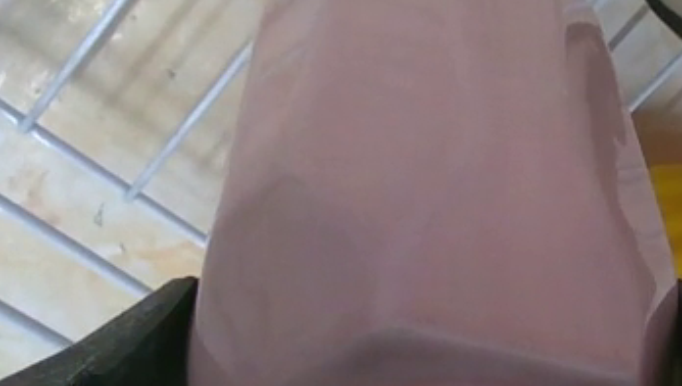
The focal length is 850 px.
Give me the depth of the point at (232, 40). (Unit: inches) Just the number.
9.5
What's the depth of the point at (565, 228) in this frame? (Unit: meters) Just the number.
0.114
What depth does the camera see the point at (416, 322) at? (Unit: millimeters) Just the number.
101
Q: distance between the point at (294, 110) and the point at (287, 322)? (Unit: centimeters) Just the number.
3.5
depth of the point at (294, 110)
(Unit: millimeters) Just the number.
128
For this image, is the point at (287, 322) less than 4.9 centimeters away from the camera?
no
